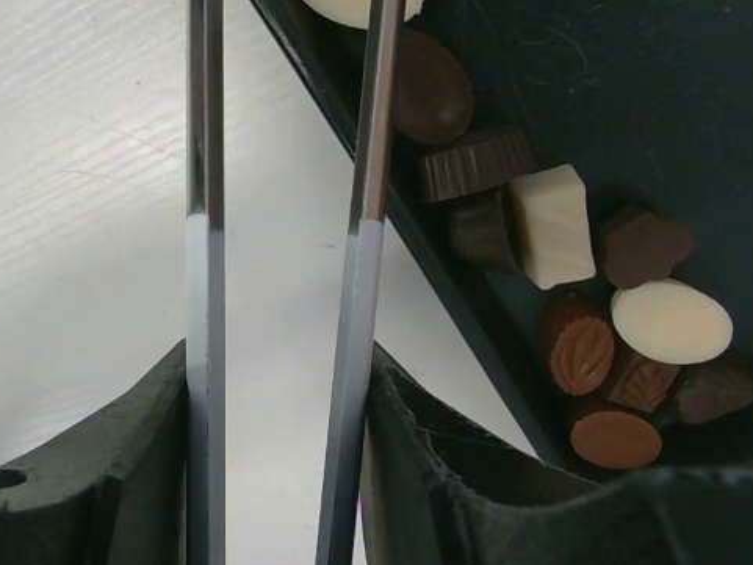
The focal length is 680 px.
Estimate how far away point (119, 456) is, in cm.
8.3
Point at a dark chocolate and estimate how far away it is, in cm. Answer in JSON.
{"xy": [489, 158], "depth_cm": 19.5}
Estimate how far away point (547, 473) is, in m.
0.075
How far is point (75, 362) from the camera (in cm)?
25.8
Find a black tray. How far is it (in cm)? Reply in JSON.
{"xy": [705, 38], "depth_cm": 19.8}
